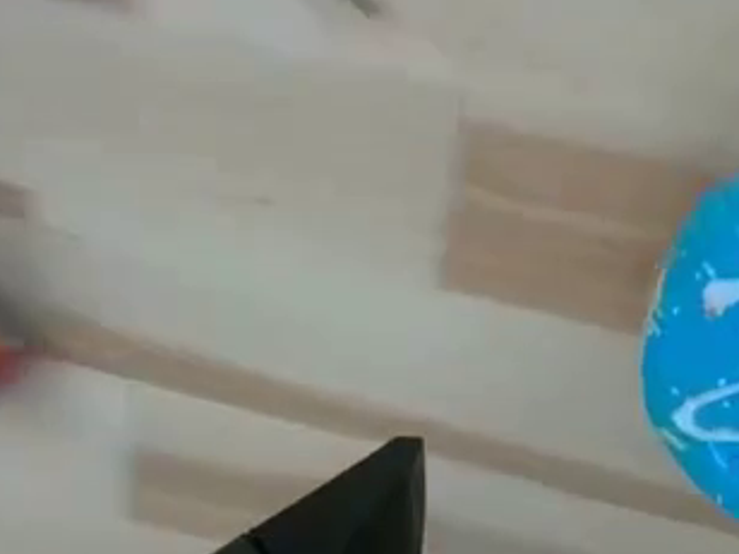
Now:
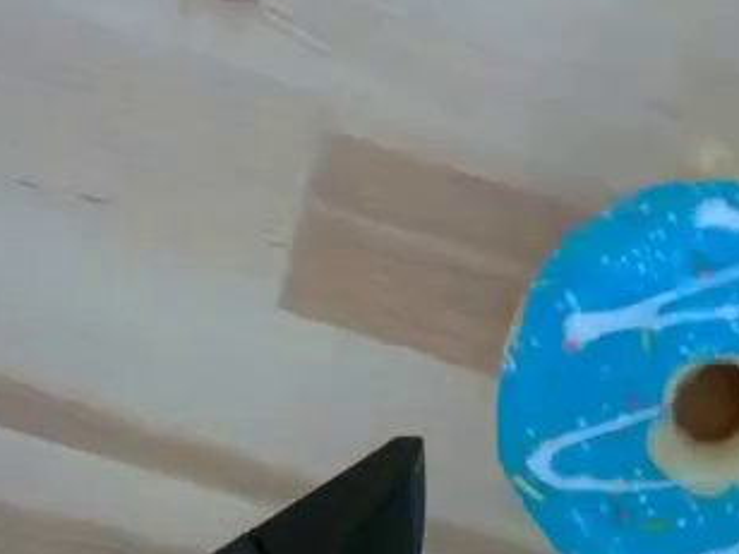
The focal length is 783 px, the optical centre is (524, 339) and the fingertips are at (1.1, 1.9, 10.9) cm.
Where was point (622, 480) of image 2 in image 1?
out of view
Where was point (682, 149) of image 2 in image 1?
out of view
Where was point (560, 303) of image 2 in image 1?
[698, 272]
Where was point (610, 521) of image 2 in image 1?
out of view
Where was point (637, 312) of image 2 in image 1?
out of view
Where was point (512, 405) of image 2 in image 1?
[657, 367]
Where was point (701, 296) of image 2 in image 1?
out of view
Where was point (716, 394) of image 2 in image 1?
out of view
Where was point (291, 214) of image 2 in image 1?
[438, 202]
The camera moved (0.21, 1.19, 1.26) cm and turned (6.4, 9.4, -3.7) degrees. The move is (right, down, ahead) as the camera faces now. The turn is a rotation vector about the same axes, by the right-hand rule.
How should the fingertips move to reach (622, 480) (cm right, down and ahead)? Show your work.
In image 1: out of view, so can't triangulate
Estimated depth ≈ 14.0 cm
Right of the camera = (x − centre x) × depth ÷ focal length = (622 − 524) × 14.0 ÷ 783 = 1.8 cm
Down from the camera = (y − centre y) × depth ÷ focal length = (480 − 339) × 14.0 ÷ 783 = 2.5 cm
Offset = (right, down, depth) − fingertips = (1.8, 2.5, 14.0) − (1.1, 1.9, 10.9) = (0.7, 0.6, 3.1) cm
Would closing now pinch that exact spot? no
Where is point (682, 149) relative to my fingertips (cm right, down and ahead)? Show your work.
In image 1: out of view, so can't triangulate
Estimated depth ≈ 15.4 cm
Right of the camera = (x − centre x) × depth ÷ focal length = (682 − 524) × 15.4 ÷ 783 = 3.1 cm
Down from the camera = (y − centre y) × depth ÷ focal length = (149 − 339) × 15.4 ÷ 783 = -3.7 cm
Offset = (right, down, depth) − fingertips = (3.1, -3.7, 15.4) − (1.1, 1.9, 10.9) = (2.0, -5.6, 4.5) cm
Would closing now pinch that exact spot? no
